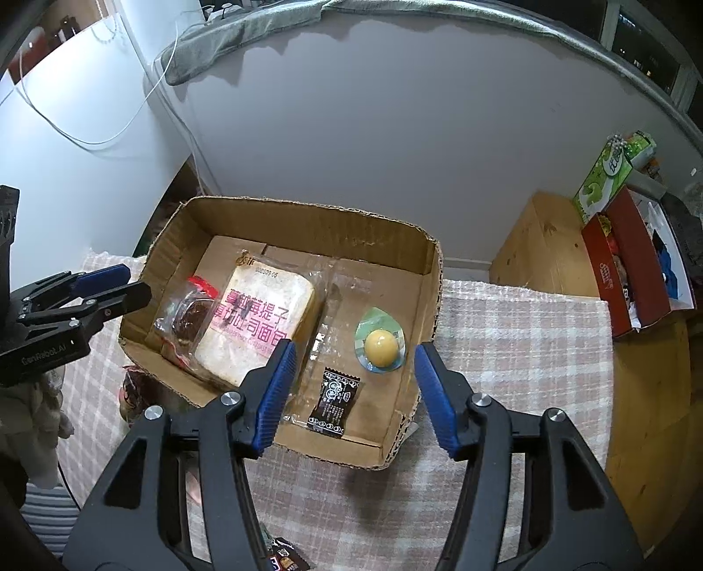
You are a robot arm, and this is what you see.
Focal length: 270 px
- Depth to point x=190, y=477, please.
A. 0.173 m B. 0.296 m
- A.
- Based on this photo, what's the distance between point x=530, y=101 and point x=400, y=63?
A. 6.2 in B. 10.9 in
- B.
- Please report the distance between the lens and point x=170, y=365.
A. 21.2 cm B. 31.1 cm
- A.
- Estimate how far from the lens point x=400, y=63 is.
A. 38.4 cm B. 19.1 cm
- A.
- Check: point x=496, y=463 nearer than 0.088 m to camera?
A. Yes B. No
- A.
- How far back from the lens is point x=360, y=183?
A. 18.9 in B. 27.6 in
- B.
